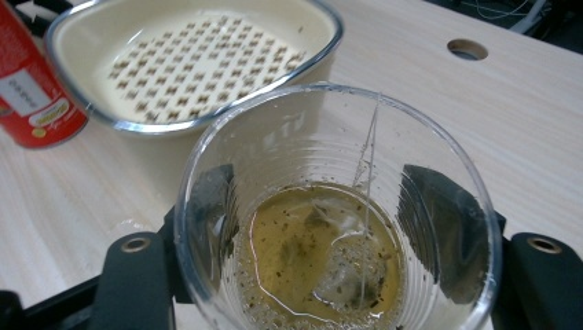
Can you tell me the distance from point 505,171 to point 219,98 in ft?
0.838

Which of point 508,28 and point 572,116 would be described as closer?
point 572,116

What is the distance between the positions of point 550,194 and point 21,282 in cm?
41.5

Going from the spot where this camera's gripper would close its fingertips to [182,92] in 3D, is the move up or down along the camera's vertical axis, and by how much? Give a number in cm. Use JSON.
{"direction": "up", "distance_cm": 4.8}

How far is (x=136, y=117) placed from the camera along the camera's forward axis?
16.0 cm

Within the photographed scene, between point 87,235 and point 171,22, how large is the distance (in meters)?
0.173

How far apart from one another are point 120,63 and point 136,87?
0.089ft

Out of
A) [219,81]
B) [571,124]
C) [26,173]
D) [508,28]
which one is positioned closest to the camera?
[219,81]

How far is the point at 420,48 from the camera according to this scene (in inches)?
15.03

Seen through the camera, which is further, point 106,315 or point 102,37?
point 102,37

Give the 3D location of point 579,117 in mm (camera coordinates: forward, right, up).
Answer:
(307, 298, 49)

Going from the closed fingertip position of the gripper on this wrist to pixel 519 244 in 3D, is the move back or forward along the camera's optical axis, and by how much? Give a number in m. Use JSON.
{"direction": "back", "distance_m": 0.046}

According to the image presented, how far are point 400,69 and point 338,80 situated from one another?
79 mm

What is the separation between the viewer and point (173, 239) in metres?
0.074

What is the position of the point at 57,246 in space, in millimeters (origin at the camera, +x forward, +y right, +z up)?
(223, -176, -62)

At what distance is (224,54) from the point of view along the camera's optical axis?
0.631ft

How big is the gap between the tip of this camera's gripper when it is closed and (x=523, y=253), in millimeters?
65

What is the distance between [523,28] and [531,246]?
1.989 meters

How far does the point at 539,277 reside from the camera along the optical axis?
58 millimetres

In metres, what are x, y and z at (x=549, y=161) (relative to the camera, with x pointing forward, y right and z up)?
(0.273, 0.238, 0.003)

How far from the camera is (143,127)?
119mm

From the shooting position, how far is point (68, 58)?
0.158 metres

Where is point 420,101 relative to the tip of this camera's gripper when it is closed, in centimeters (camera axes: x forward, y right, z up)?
(20.9, 13.0, 7.5)

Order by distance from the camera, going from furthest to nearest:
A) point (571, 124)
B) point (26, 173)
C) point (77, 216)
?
point (571, 124) > point (26, 173) > point (77, 216)

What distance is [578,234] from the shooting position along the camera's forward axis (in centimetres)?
23.1

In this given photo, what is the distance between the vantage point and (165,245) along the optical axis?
0.227ft

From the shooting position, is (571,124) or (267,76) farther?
(571,124)
